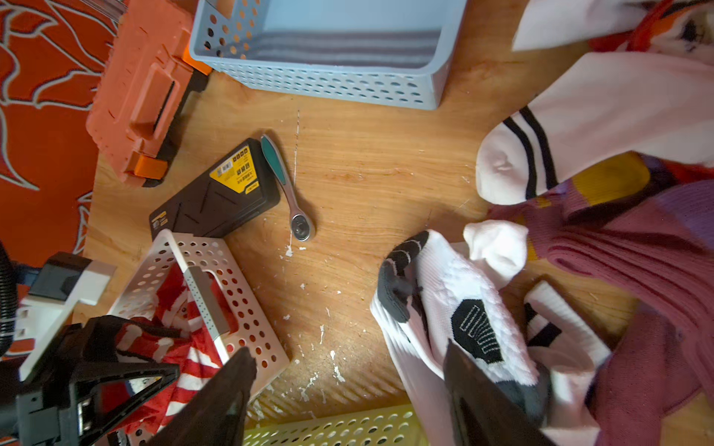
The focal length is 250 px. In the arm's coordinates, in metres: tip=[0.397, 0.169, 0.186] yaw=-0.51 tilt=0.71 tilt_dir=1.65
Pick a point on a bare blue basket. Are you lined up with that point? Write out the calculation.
Bare blue basket: pixel (370, 51)
Going straight down, the gripper lands at: (418, 295)
Error right in the picture ≈ -0.050 m
Error up in the picture ≈ 0.246 m
Picture right, in the arm's axes = (cos(yaw), sin(yaw)) = (cos(-0.51), sin(-0.51)) = (0.873, -0.488)
Picture up, in the arm's axes = (-sin(yaw), cos(yaw)) = (0.488, 0.873)
Move = error right · picture right + error up · picture up = -0.050 · (0.873, -0.488) + 0.246 · (0.488, 0.873) = (0.076, 0.239) m
Target = tip + move = (0.397, 0.169) + (0.076, 0.239) = (0.473, 0.408) m
Distance to move = √(0.076² + 0.239²) = 0.251 m
Lined up (within 0.02 m)? 0.251 ≥ 0.02, so no
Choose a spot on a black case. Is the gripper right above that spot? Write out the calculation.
Black case: pixel (206, 209)
Going straight down, the gripper lands at: (418, 295)
Error right in the picture ≈ -0.294 m
Error up in the picture ≈ 0.088 m
Picture right, in the arm's axes = (cos(yaw), sin(yaw)) = (cos(-0.51), sin(-0.51)) = (0.873, -0.488)
Picture up, in the arm's axes = (-sin(yaw), cos(yaw)) = (0.488, 0.873)
Move = error right · picture right + error up · picture up = -0.294 · (0.873, -0.488) + 0.088 · (0.488, 0.873) = (-0.214, 0.220) m
Target = tip + move = (0.397, 0.169) + (-0.214, 0.220) = (0.183, 0.389) m
Distance to move = √((-0.214)² + 0.220²) = 0.307 m
Lined up (within 0.02 m)? 0.307 ≥ 0.02, so no
